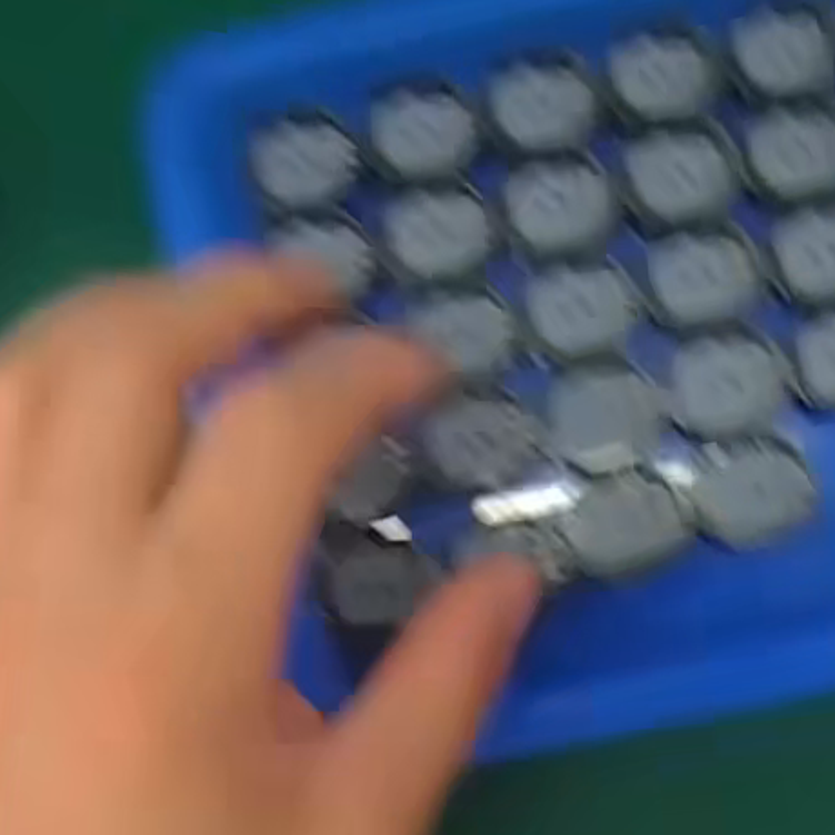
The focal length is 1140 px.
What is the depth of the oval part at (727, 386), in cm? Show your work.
Edges: (669, 386), (783, 386)
True size ~ 2.7 cm
Apparent size = 783 - 669 = 114 px
Depth = focal length * true size / apparent size = 1140 * 2.7 / 114 = 27.0 cm
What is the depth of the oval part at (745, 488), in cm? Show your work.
Edges: (688, 494), (817, 494)
True size ~ 3.0 cm
Apparent size = 817 - 688 = 129 px
Depth = focal length * true size / apparent size = 1140 * 3.0 / 129 = 26.5 cm
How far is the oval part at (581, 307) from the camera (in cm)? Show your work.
Edges: (526, 312), (638, 312)
True size ~ 2.7 cm
Apparent size = 638 - 526 = 112 px
Depth = focal length * true size / apparent size = 1140 * 2.7 / 112 = 27.5 cm
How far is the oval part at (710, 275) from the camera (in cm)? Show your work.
Edges: (648, 281), (759, 281)
True size ~ 2.6 cm
Apparent size = 759 - 648 = 111 px
Depth = focal length * true size / apparent size = 1140 * 2.6 / 111 = 26.7 cm
